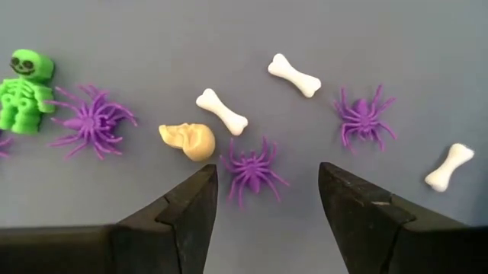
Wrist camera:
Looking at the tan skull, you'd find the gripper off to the right in this shot.
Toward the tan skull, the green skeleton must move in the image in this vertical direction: down.
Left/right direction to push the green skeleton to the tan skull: right.
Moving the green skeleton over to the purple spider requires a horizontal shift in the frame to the right.
